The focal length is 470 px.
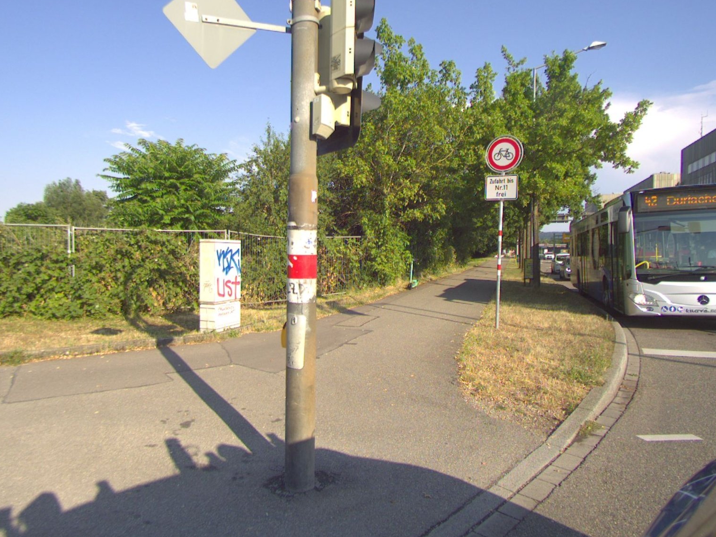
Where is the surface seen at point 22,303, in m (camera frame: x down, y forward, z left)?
(0.71, 9.13, 6.92)

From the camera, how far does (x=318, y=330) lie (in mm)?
8417

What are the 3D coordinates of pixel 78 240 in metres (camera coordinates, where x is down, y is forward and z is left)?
(-0.60, 9.98, 6.25)

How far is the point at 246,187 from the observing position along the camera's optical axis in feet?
45.5

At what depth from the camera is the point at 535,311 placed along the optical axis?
11578 millimetres

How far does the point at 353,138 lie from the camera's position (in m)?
3.17

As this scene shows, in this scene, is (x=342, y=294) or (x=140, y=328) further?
(x=342, y=294)

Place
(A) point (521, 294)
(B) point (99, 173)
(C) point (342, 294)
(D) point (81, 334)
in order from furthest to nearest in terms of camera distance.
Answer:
(A) point (521, 294), (C) point (342, 294), (B) point (99, 173), (D) point (81, 334)

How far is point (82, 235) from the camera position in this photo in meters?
10.0

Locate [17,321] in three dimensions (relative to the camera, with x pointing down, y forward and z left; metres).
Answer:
(0.99, 8.59, 6.62)

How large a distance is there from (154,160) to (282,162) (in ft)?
11.6

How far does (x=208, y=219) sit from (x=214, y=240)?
238cm

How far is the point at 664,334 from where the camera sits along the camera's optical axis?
953 centimetres

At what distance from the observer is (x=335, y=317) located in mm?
10060

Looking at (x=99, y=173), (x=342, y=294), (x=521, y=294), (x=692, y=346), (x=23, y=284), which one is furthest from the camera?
(x=521, y=294)

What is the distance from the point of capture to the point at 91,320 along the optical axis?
910 centimetres

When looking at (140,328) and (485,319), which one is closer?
(140,328)

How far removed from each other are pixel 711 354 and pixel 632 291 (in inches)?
119

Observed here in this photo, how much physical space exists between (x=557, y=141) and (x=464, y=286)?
6694mm

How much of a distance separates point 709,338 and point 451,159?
914 cm

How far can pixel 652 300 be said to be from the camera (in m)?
10.5

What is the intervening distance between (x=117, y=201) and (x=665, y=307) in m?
13.3

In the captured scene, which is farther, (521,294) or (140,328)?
(521,294)
